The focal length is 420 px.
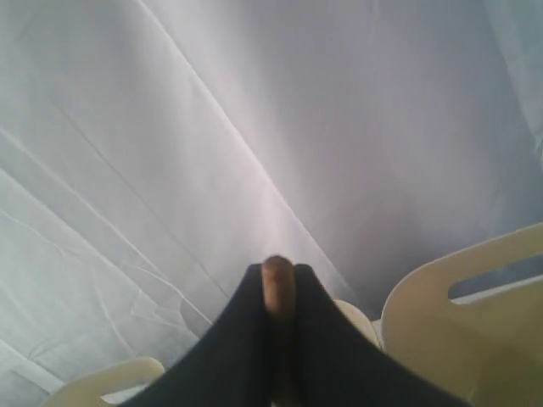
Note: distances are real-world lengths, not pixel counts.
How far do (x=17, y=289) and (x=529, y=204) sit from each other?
25.81 inches

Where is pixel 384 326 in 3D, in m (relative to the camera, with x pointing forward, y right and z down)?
(0.294, 0.079, 0.098)

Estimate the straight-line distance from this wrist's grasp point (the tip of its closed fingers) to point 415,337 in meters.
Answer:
0.236

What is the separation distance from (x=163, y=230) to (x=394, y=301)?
0.983 feet

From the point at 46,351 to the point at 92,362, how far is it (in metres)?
0.074

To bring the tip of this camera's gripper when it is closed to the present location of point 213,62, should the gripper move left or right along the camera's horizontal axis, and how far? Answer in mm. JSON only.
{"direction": "left", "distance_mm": 55}

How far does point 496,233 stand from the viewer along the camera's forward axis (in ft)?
1.520

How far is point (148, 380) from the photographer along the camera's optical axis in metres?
0.400

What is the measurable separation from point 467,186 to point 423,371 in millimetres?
206

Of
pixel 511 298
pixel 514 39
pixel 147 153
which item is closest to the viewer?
pixel 511 298

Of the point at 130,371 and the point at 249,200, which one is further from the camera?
the point at 249,200

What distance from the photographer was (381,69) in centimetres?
38.2

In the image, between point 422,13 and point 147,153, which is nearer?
point 422,13

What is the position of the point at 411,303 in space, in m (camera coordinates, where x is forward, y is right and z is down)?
(0.317, 0.106, 0.089)

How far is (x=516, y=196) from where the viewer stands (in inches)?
17.17

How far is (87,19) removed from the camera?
387mm

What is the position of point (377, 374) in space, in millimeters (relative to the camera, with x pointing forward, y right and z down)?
(64, 16, 29)

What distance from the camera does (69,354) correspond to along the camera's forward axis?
67.0cm

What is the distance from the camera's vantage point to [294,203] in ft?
1.529

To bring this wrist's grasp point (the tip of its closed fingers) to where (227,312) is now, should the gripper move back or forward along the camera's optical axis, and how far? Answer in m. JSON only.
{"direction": "back", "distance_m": 0.029}

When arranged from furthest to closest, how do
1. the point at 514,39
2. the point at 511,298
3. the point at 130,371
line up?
the point at 130,371 → the point at 514,39 → the point at 511,298

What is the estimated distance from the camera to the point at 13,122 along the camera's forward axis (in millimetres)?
446

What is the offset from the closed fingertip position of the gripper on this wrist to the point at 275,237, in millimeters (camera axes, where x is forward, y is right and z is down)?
(377, 4, 28)

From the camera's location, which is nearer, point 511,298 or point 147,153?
point 511,298

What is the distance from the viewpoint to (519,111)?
15.34 inches

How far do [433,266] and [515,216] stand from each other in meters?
0.195

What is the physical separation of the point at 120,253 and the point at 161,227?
7.7 centimetres
